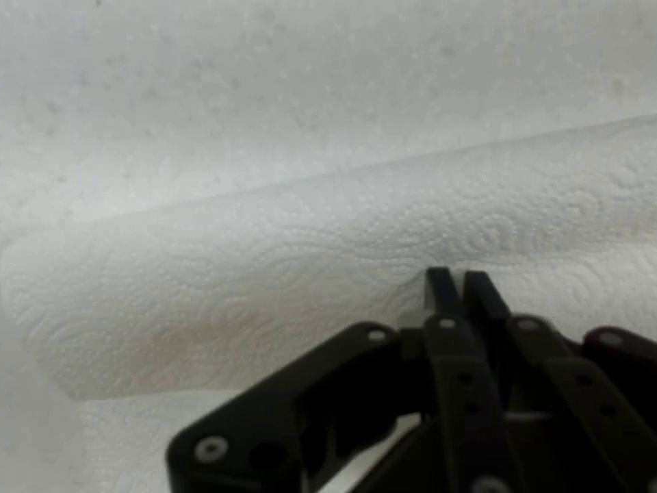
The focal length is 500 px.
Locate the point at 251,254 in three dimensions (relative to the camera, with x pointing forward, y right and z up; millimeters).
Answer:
(169, -25, -3)

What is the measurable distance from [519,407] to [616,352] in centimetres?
2.6

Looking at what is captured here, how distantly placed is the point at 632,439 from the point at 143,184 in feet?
0.527

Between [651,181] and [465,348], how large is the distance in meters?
0.091

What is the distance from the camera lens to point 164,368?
0.189m

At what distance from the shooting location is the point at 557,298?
0.546 ft

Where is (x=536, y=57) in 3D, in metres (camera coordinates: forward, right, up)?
(0.155, 0.066, 0.060)

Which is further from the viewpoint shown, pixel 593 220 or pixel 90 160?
pixel 90 160

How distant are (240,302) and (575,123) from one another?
12.7 centimetres

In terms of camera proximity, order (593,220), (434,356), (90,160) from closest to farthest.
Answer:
(434,356), (593,220), (90,160)

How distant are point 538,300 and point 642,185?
0.049 m

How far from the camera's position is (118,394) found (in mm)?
201

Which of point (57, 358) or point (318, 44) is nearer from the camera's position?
point (318, 44)

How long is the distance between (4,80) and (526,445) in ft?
0.607

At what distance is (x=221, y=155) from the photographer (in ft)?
0.569

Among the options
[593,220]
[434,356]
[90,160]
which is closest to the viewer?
[434,356]

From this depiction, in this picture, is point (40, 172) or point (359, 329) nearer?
point (359, 329)

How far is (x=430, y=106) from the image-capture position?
163 millimetres

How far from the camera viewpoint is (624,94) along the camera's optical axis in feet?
0.514

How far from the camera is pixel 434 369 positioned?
0.100 metres

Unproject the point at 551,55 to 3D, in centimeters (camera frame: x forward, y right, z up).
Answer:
(15.5, 7.1, 6.1)

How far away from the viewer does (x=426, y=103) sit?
16.2 centimetres

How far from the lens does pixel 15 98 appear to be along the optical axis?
173mm
